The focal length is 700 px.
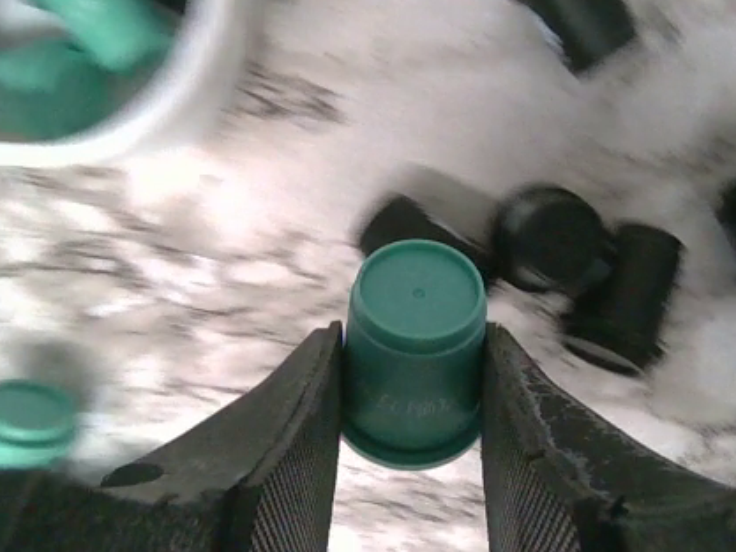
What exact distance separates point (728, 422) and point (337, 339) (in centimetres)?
16.1

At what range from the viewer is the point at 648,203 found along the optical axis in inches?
9.04

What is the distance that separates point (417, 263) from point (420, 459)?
0.04 metres

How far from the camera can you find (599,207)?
9.12 inches

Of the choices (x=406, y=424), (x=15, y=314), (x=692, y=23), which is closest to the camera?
(x=406, y=424)

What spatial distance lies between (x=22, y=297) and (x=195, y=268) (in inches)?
2.50

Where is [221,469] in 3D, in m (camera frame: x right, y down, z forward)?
(-0.016, 0.021, 0.077)

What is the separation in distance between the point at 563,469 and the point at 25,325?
23.0 centimetres

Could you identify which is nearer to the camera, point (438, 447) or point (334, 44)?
point (438, 447)

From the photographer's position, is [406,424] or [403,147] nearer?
[406,424]

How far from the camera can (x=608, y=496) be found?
65 mm

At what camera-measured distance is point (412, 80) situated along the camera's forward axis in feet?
0.79

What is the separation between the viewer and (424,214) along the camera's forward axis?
0.22 m

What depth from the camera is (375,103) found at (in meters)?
0.24

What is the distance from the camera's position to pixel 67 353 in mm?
253

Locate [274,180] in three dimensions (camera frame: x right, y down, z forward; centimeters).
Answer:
(-3.2, -3.3, 24.5)

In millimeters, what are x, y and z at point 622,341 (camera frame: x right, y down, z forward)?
(74, 19, 197)

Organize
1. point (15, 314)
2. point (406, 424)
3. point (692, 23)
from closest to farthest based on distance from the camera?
point (406, 424), point (692, 23), point (15, 314)

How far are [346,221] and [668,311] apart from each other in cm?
11.0

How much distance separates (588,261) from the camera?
0.19 meters

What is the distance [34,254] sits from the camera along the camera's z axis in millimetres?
254

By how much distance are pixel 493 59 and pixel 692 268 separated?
99 millimetres
